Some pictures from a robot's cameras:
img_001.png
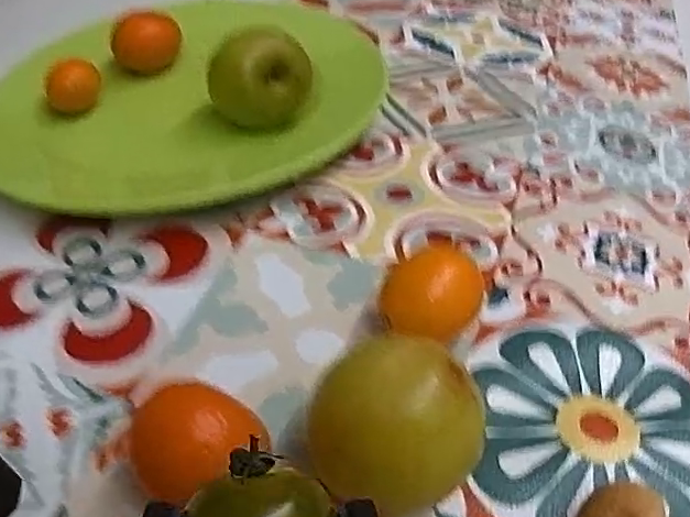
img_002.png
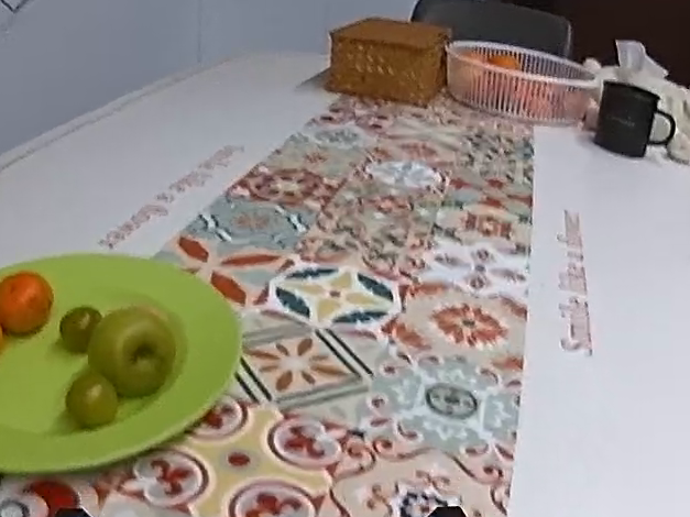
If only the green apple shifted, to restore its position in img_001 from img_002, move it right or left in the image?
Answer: right
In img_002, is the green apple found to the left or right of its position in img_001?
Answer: left
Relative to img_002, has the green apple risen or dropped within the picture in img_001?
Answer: risen
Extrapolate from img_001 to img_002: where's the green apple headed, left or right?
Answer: left
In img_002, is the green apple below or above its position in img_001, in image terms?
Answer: below
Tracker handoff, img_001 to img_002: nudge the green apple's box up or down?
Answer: down
